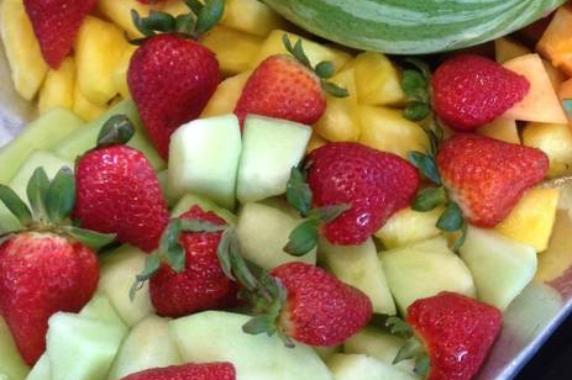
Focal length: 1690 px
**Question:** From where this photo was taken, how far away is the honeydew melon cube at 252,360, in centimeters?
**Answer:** around 55.0 centimeters

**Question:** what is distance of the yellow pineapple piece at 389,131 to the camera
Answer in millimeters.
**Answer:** around 609 millimeters

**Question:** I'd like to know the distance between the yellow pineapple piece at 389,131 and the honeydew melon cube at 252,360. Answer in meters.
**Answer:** around 0.113 meters

